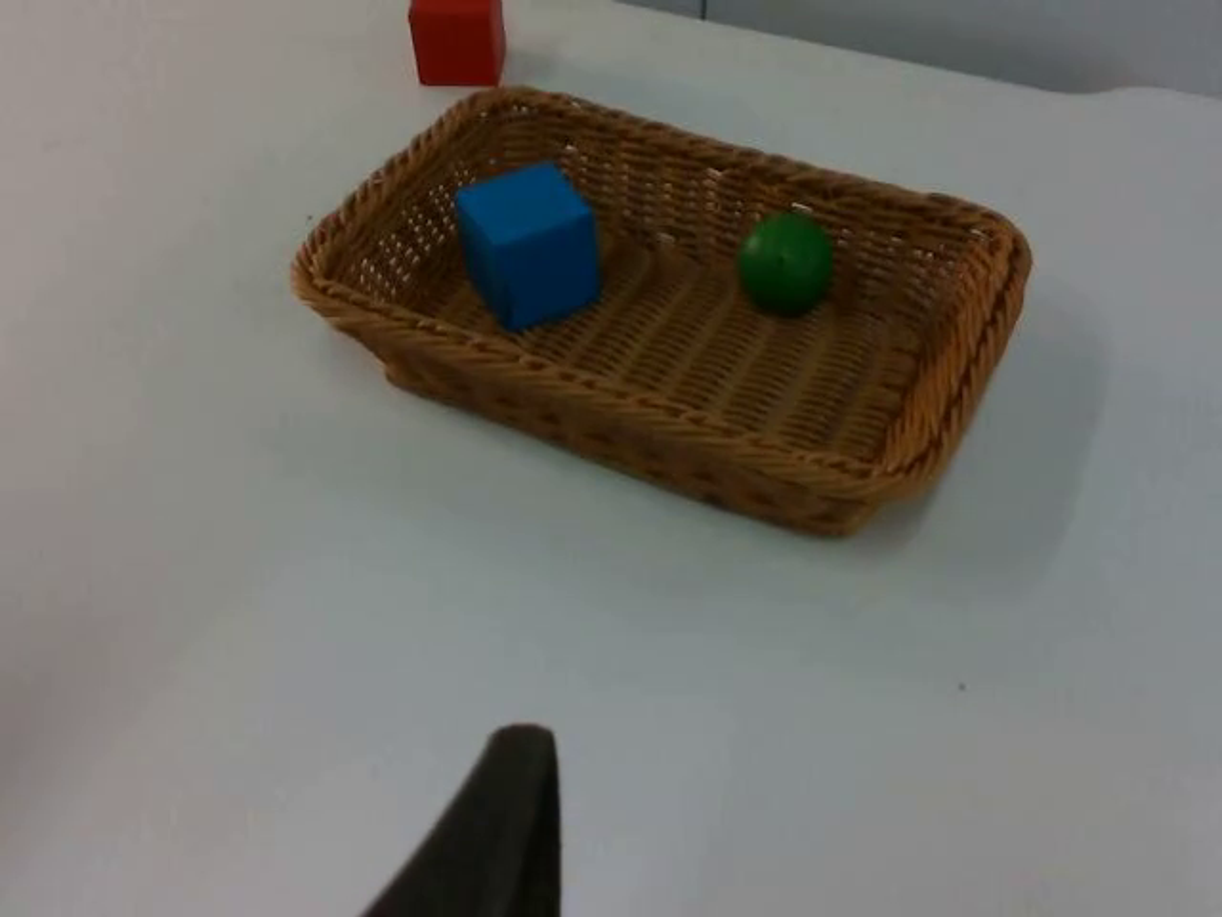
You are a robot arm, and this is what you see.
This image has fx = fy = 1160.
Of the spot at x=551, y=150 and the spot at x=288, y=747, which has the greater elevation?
the spot at x=551, y=150
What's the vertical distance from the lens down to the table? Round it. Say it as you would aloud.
fifteen inches
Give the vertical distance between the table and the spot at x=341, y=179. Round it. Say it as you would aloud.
zero inches
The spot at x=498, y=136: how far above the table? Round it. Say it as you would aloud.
two inches
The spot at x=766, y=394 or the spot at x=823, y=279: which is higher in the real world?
the spot at x=823, y=279
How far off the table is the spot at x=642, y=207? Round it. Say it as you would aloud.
one inch
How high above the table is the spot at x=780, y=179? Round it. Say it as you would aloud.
two inches
